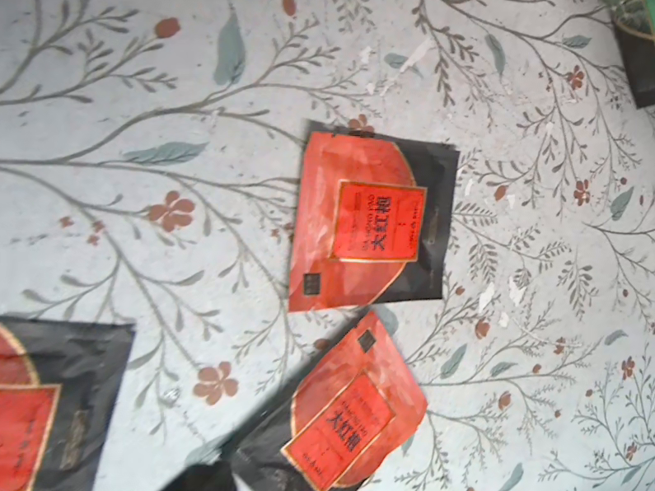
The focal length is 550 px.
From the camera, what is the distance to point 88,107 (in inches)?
8.90

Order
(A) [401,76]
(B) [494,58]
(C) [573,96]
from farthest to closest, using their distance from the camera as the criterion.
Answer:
(C) [573,96] → (B) [494,58] → (A) [401,76]

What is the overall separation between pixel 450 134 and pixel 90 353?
0.596 ft

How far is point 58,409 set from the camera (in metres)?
0.245

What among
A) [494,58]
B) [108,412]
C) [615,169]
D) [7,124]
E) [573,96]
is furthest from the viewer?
[615,169]

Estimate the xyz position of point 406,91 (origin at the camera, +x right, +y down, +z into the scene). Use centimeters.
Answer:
(4.0, -7.4, 27.8)

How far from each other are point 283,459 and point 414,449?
0.082 meters

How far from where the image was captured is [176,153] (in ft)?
0.791

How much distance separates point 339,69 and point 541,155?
5.77 inches

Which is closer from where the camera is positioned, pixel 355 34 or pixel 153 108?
pixel 153 108

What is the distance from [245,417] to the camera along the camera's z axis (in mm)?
281

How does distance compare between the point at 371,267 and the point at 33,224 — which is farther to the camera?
the point at 371,267

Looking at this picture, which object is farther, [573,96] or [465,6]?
[573,96]

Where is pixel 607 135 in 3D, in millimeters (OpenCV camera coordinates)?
(196, -72, 353)

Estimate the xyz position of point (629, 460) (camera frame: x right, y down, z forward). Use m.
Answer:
(0.256, 0.175, 0.446)

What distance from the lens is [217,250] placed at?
0.844ft

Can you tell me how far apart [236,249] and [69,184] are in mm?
64

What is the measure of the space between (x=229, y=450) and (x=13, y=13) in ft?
0.591

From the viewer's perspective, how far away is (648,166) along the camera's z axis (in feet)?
1.258

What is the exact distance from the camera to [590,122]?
343mm

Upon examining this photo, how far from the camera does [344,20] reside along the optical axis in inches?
10.09

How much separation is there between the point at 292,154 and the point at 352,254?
5.4 centimetres

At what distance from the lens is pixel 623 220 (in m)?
0.381
